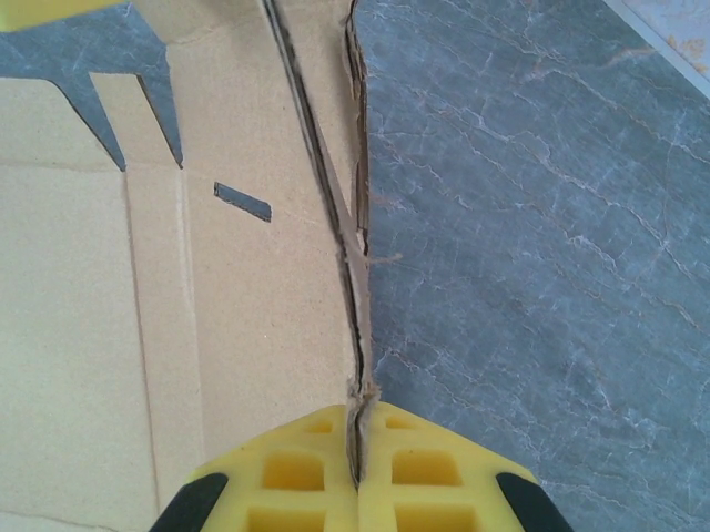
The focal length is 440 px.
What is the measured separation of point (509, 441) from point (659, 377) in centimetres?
12.0

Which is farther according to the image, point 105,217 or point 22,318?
point 22,318

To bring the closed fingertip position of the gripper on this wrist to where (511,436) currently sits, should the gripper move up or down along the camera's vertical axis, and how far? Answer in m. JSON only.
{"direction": "down", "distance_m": 0.092}

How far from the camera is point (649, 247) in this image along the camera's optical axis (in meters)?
0.327

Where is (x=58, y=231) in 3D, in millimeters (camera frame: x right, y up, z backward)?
(-216, 22, -308)

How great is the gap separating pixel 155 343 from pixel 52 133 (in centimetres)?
16.0

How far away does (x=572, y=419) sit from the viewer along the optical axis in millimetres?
315

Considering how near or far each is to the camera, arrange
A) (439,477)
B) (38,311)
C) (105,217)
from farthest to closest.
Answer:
(38,311) > (105,217) > (439,477)

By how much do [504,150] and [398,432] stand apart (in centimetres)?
31.2

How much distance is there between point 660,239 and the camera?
327mm

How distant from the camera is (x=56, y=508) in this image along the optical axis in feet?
1.073

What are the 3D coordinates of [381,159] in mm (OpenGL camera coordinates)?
(17, 83, -348)

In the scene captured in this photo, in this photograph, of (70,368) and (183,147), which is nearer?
(183,147)

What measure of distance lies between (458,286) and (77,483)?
327mm

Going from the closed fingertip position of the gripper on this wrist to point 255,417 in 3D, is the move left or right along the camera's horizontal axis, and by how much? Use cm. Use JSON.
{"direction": "left", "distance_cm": 7.1}

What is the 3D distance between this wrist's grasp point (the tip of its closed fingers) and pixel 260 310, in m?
0.198

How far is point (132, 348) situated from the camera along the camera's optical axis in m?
0.312

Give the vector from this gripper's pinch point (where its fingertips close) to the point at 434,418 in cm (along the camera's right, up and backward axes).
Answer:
(5.5, -8.1, -22.8)

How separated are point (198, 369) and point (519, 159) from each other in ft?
0.950

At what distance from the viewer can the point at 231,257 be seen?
28.1cm

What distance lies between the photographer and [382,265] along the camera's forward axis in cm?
33.8

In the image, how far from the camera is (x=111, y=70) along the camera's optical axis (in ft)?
1.227

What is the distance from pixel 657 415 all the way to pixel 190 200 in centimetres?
36.2

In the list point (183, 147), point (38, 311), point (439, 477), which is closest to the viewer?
point (439, 477)

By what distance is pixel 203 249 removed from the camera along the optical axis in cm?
28.6

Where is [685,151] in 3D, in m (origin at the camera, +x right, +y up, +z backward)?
(0.254, 0.087, -0.335)

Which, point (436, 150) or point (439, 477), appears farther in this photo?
point (436, 150)
